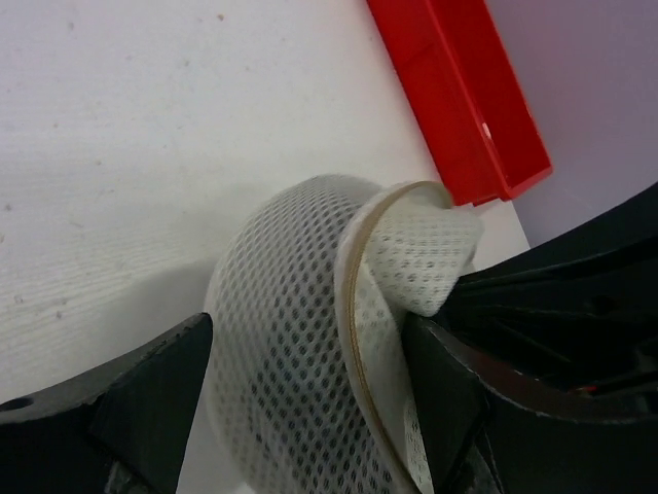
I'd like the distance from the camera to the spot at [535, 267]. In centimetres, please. 17.1 centimetres
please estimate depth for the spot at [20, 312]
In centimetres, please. 18.6 centimetres
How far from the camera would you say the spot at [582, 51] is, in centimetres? 65.4 centimetres
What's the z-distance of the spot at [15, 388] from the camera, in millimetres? 178 millimetres
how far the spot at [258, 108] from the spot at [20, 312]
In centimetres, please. 22.7 centimetres
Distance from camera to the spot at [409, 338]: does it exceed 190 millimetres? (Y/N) N
